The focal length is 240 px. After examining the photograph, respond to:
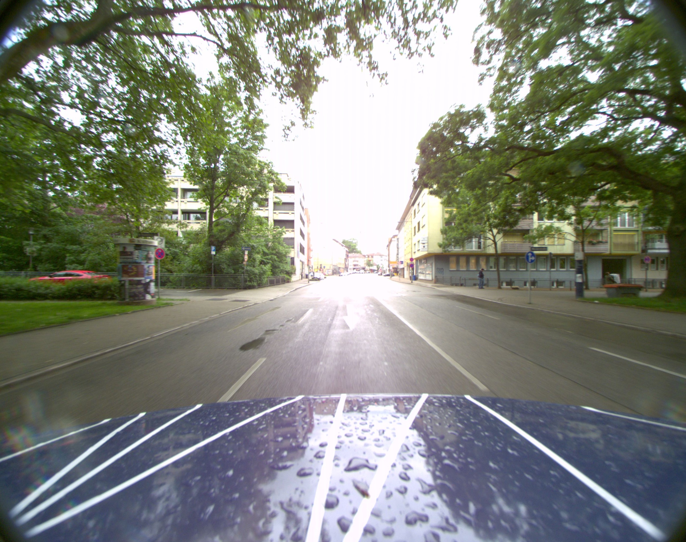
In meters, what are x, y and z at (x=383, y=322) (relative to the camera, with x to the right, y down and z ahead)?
(1.26, 1.57, 7.72)

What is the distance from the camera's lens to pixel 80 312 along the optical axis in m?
8.63

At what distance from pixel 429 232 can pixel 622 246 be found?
80.2 feet

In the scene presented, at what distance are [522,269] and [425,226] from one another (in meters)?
13.4

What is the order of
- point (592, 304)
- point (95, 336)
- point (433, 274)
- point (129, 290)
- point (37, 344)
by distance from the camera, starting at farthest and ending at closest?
point (433, 274), point (592, 304), point (129, 290), point (95, 336), point (37, 344)

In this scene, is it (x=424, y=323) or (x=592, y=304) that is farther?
(x=592, y=304)

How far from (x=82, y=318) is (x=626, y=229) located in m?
48.9

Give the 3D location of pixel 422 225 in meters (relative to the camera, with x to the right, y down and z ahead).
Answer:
(10.87, -6.62, 33.35)

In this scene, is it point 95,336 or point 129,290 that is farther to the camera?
point 129,290

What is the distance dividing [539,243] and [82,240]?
46.1 metres

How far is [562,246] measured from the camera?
2972 centimetres

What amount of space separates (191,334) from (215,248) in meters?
14.8

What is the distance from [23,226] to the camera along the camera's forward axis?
20938 millimetres

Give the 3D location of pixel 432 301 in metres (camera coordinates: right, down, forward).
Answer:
(5.04, 1.56, 13.74)

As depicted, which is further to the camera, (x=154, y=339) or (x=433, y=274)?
(x=433, y=274)

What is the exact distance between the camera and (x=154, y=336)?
6.43 meters

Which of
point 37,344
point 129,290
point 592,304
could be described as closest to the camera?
point 37,344

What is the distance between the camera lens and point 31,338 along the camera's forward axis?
5.90 metres

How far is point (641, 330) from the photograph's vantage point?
6.89 metres

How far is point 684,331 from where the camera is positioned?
261 inches

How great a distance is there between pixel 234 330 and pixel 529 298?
17.1 m

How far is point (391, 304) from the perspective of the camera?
12.0m

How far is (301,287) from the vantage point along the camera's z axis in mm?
25210
